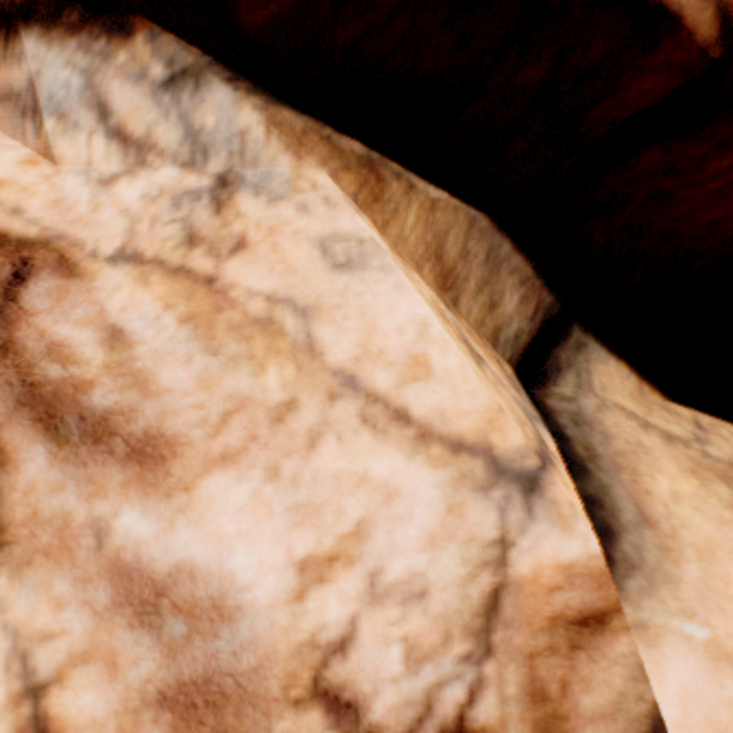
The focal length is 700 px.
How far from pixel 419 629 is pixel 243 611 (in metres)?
0.81

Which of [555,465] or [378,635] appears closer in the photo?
[378,635]

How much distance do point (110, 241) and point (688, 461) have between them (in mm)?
4101

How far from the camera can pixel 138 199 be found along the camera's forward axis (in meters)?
4.05

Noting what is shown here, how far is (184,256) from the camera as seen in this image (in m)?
3.79

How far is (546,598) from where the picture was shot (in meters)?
3.19

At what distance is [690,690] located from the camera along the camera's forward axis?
383cm

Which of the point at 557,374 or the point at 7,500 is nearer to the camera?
the point at 7,500

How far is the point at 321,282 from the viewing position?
12.3 feet

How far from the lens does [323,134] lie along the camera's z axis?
440cm

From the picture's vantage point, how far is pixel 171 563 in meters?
3.26

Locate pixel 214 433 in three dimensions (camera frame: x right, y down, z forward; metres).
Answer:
(-0.72, 0.31, 3.26)

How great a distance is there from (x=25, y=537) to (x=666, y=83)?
4.33 metres

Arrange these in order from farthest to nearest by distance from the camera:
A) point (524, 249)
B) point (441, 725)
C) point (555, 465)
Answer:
point (524, 249)
point (555, 465)
point (441, 725)

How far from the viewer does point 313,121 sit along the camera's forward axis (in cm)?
442

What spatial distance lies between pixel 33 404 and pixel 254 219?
5.07 feet

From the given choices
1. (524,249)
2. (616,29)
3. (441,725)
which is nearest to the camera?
(441,725)

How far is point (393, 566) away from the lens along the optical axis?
3220mm

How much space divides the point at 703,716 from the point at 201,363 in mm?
3162

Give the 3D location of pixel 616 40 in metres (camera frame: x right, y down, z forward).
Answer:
(1.43, -1.88, 3.99)

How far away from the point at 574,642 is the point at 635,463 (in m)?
1.99

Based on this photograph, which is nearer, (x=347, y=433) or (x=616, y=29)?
(x=347, y=433)

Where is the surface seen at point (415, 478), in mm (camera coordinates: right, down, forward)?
(220, 511, 3242)
